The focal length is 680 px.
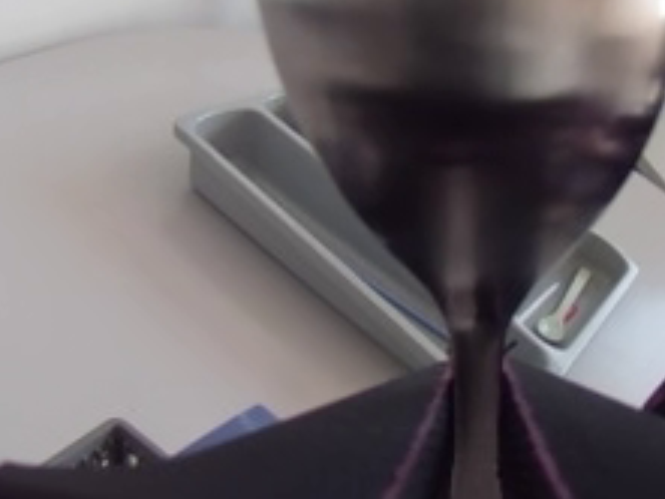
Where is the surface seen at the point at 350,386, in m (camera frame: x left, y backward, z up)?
(-0.011, -0.465, -0.094)

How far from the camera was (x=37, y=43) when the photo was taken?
2.296 ft

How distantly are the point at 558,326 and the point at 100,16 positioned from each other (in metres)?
0.617

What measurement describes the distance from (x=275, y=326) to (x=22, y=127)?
310 millimetres

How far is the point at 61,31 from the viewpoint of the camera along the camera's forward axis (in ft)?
2.354

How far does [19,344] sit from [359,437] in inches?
16.13

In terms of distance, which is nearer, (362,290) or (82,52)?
(362,290)

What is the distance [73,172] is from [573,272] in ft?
1.533

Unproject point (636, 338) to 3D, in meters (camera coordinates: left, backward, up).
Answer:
(-0.277, -0.582, -0.086)

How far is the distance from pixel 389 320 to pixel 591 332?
180 mm

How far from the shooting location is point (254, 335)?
48.0 centimetres

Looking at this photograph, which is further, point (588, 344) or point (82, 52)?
point (82, 52)

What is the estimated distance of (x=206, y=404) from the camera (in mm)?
425

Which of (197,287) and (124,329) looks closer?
(124,329)

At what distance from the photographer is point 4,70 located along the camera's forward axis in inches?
25.14

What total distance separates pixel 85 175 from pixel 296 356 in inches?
9.60

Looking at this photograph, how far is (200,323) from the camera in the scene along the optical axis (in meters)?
0.473

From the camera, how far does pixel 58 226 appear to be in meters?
0.504

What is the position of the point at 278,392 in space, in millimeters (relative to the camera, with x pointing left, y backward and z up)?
(38, -447, -94)

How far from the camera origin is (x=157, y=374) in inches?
16.98

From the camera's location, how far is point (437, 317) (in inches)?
21.06

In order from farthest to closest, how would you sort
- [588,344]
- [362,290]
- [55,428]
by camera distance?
[588,344]
[362,290]
[55,428]

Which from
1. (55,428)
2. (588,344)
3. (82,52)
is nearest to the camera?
(55,428)
